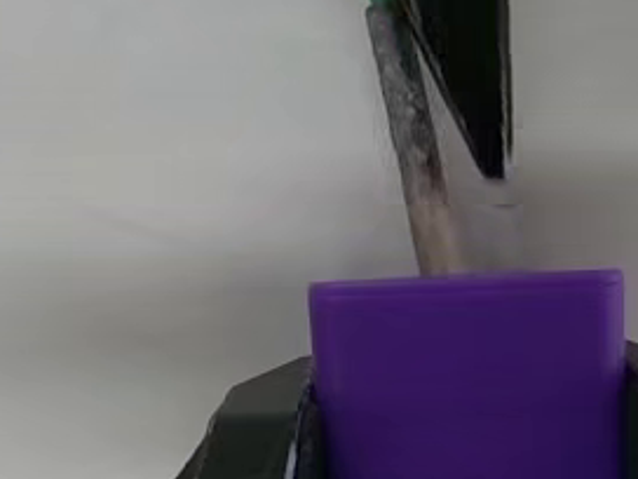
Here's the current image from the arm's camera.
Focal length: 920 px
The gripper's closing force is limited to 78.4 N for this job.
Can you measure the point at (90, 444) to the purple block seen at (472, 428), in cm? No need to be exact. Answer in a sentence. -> Taking depth into account, the point at (90, 444) and the purple block seen at (472, 428) are 5 cm apart.
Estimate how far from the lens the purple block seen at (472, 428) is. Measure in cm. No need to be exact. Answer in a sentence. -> The distance from the camera to the purple block seen at (472, 428) is 8 cm.
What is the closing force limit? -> The closing force limit is 78.4 N.
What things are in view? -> A purple block-like object, dark gripper parts, a worn grey rod-like object, a dark pointed object and a pale grey surface.
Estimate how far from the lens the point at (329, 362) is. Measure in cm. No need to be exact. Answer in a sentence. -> The estimated depth of the point at (329, 362) from the camera is 8 cm.
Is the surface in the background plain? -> Yes, it's plain.
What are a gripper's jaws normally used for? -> Grasping and holding objects.
